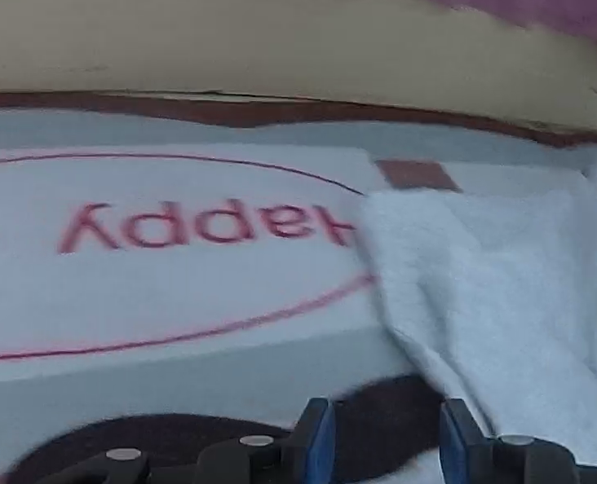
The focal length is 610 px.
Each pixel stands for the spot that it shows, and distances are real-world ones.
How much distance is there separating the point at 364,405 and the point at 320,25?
210 millimetres

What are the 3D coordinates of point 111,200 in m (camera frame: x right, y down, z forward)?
(-0.075, -0.017, 0.237)

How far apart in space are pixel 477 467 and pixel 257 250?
158 mm

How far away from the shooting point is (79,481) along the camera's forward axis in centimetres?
8.9

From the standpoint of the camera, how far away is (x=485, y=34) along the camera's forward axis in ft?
1.210

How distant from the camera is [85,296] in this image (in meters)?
0.199

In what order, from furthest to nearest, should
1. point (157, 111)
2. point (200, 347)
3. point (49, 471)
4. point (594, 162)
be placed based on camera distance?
point (594, 162) > point (157, 111) > point (200, 347) > point (49, 471)

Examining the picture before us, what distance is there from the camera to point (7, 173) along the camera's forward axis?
227 millimetres

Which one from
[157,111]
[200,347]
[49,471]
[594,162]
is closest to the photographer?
[49,471]

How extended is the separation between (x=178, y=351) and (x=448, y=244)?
0.435ft

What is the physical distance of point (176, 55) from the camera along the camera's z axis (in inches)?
11.76

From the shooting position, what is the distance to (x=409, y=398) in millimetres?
213

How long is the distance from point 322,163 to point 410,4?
115 mm

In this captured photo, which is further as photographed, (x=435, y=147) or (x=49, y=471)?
(x=435, y=147)

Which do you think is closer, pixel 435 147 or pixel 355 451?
pixel 355 451

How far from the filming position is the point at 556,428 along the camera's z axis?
0.207m

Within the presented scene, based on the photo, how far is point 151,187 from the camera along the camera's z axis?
0.822 feet

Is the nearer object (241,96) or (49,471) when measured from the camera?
(49,471)

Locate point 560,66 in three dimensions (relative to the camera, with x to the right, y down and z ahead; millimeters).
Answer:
(192, -135, 416)

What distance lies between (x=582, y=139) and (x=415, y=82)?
18.5cm

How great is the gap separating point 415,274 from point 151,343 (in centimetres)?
11.6

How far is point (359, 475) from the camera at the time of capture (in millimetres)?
182

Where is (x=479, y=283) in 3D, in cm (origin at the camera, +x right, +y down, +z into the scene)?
(7.7, 1.7, 25.2)
